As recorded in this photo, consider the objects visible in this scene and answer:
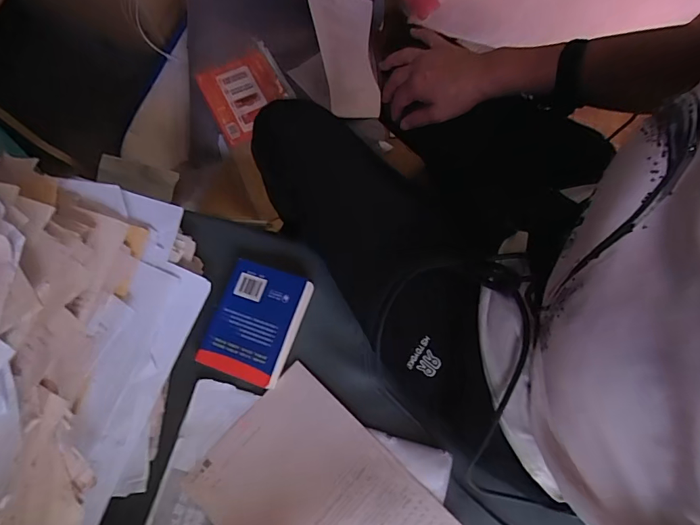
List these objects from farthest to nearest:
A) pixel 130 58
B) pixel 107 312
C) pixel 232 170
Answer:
pixel 130 58
pixel 232 170
pixel 107 312

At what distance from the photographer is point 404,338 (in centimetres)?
43.3

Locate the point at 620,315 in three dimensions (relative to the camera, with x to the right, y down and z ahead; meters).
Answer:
(0.128, 0.025, 0.207)

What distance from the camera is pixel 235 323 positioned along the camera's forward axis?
0.494 meters

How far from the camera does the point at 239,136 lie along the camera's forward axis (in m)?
0.856

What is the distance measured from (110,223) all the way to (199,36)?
0.643 metres

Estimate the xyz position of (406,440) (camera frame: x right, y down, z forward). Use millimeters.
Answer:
(62, 195, 477)

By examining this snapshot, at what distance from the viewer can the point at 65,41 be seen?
106.7 centimetres

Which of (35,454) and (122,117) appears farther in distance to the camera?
(122,117)

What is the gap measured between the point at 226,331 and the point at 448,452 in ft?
0.915

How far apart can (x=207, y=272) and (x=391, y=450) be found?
0.988 ft

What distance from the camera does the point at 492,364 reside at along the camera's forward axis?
1.188 feet

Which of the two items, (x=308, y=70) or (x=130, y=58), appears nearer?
(x=308, y=70)

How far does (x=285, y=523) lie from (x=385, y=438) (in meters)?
0.135

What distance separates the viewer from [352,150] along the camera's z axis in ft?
1.686

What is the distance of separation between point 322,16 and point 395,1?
0.220 meters

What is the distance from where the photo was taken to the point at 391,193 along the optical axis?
51.5 cm

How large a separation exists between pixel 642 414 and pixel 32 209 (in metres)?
0.477

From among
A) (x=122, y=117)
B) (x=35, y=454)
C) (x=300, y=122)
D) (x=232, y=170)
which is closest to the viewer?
(x=35, y=454)

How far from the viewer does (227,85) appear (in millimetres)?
903

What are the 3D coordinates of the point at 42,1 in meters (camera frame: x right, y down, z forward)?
(-0.687, -0.582, 0.972)

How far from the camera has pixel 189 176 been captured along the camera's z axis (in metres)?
0.909

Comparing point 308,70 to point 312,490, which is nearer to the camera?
point 312,490
